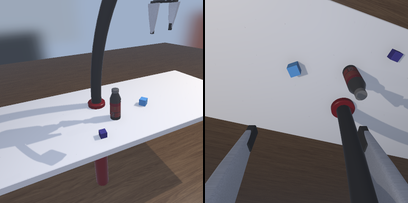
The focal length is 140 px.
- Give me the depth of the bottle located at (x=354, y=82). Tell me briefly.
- Its depth is about 375 millimeters.
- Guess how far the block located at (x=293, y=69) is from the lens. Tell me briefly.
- The camera is 439 millimeters from the block located at (x=293, y=69).
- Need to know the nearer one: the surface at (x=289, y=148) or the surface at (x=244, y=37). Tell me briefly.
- Going with the surface at (x=244, y=37).
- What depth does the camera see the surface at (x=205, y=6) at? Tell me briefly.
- Depth: 382 millimeters.
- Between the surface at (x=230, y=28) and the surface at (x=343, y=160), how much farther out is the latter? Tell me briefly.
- 1490 millimeters behind.
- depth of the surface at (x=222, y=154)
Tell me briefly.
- It's 1910 millimeters away.
